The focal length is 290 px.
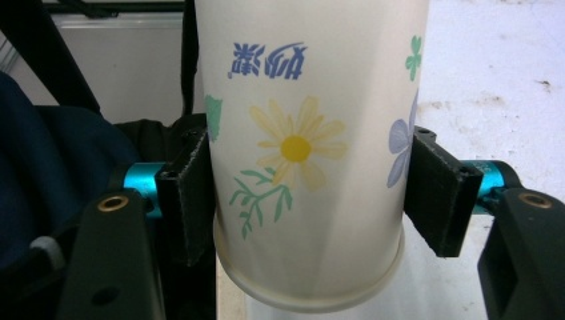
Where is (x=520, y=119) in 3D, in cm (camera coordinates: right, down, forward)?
(18.4, -3.1, 22.2)

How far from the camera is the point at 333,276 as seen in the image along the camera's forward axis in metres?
0.083

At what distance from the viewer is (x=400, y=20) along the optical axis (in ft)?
0.213

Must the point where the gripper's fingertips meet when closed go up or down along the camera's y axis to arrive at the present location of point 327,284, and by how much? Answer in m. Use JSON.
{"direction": "down", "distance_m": 0.030}

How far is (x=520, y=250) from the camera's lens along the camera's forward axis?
0.185ft

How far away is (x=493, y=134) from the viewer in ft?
0.705

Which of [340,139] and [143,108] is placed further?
[143,108]

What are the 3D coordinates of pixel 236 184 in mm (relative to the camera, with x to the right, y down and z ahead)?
(-13, 7, 80)

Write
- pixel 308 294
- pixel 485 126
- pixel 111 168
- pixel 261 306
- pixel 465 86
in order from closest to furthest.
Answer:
pixel 308 294, pixel 261 306, pixel 485 126, pixel 465 86, pixel 111 168

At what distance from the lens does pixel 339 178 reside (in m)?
0.074

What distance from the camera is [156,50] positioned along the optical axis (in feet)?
3.855

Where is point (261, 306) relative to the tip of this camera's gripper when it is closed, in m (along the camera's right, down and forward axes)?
(-0.020, 0.073, 0.045)

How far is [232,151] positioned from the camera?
77 mm

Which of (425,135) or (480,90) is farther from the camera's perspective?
(480,90)

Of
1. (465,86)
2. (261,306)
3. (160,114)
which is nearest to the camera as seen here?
(261,306)

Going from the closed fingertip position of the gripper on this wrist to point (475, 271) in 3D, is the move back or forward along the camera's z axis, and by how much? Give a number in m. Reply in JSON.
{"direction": "forward", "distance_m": 0.054}

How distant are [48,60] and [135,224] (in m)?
0.439

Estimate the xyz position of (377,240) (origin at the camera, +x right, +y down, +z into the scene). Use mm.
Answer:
(28, 24, 85)

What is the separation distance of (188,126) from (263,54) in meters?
0.315

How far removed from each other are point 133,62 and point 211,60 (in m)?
1.259

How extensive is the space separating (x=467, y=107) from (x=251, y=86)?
0.222m

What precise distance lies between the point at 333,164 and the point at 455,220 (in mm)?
36

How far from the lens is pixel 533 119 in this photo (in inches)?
8.74

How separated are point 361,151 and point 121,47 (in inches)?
54.28

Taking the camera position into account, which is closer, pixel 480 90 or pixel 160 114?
pixel 480 90

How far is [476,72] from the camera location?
0.247 metres

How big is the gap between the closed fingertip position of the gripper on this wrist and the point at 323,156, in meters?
0.041
